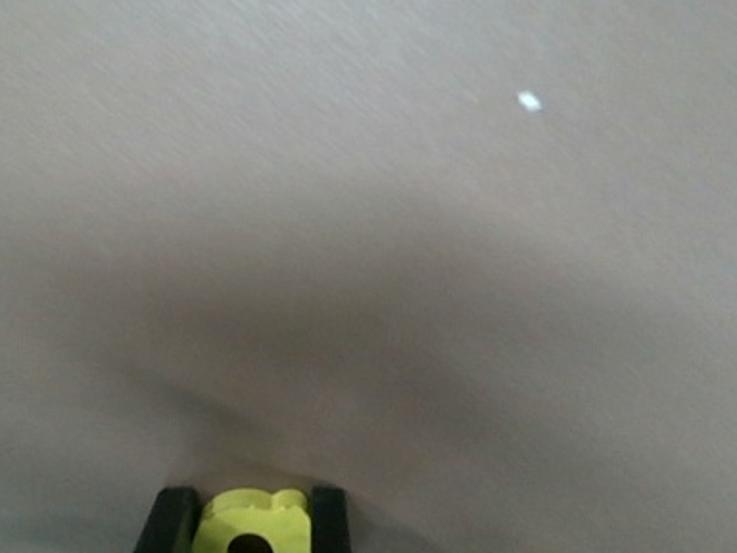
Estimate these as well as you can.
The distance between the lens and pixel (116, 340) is 5.9 inches.
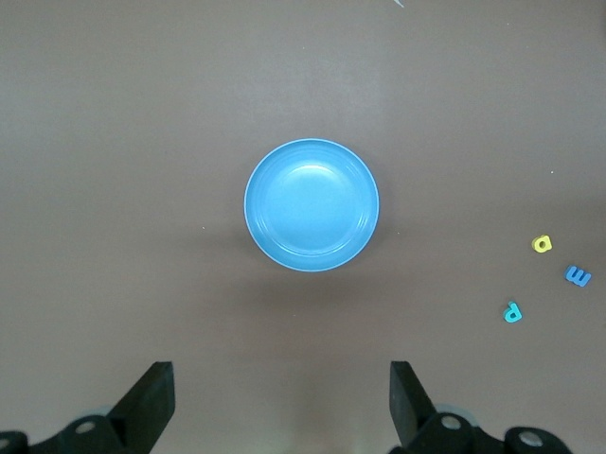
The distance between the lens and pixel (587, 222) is 22.3 inches.
